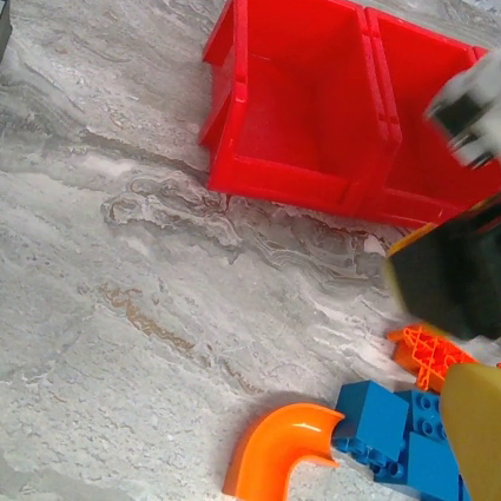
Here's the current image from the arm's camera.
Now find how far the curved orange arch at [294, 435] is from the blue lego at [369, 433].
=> Approximately 4.6 centimeters.
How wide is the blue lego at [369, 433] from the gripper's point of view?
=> The blue lego at [369, 433]: about 3.8 centimeters.
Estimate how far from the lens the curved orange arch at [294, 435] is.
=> Somewhere near 28.7 centimeters.
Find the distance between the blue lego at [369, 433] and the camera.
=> It's about 28.3 centimeters away.
